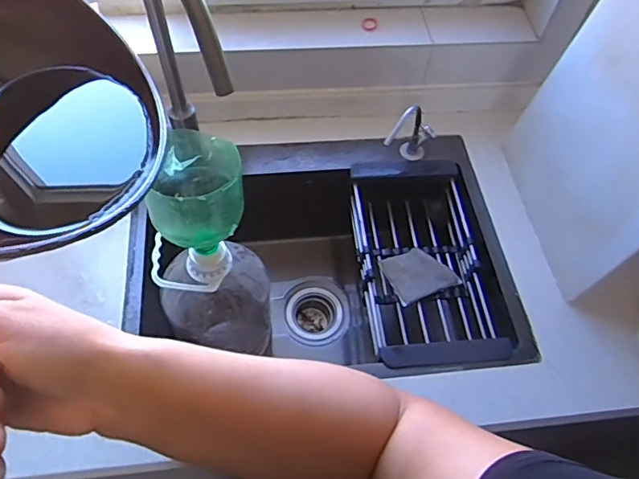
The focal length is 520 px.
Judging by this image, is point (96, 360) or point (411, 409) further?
point (411, 409)

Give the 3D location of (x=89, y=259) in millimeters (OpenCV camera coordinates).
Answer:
(-354, 32, 797)

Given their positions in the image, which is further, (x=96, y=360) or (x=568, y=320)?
(x=568, y=320)

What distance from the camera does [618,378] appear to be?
724 mm

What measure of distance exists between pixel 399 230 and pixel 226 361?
67.9cm

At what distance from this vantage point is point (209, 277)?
0.670 meters

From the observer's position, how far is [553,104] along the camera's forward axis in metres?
0.763

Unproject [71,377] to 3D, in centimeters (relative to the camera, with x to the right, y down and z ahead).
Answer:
(-12.5, 6.9, 26.1)

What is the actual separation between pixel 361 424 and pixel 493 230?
597 mm

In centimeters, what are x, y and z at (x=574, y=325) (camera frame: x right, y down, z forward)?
(37.1, 12.5, 76.0)

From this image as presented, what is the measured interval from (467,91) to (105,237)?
0.685 metres

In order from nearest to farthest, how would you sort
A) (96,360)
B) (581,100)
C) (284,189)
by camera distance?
(96,360), (581,100), (284,189)

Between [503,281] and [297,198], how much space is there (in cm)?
67.3

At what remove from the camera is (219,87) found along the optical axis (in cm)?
57.8

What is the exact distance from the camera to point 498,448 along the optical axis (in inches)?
12.42

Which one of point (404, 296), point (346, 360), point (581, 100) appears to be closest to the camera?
point (581, 100)

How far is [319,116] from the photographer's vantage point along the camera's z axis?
0.955 m

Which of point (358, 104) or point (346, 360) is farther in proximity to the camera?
point (346, 360)

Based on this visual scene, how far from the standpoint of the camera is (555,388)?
2.376 ft

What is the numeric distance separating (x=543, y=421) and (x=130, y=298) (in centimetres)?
60.4

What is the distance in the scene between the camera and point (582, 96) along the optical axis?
2.308ft

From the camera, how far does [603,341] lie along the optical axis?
0.743 metres

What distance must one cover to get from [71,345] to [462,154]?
0.814 m
